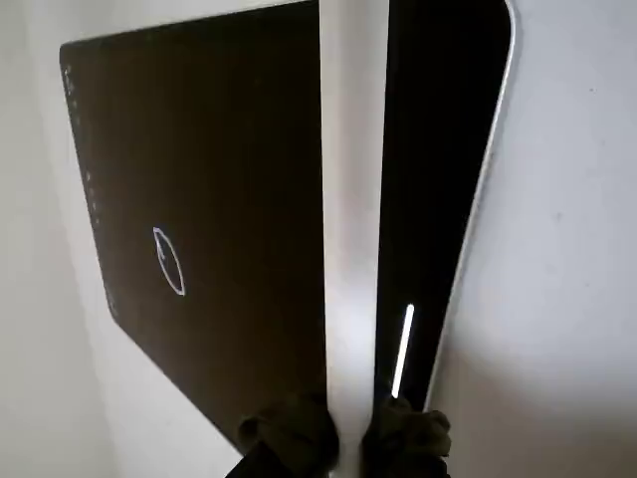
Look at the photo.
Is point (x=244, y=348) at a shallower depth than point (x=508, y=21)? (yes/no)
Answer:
no
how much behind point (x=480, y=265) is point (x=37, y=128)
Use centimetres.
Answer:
28.3 cm
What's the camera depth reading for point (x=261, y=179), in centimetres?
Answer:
10.7 cm
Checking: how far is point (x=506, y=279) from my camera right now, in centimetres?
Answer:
6.7 cm
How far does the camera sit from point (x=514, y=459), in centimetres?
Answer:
7.7 cm
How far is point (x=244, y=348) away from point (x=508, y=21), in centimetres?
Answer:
13.2 cm
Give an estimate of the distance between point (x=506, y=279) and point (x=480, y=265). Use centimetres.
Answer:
0.5 cm
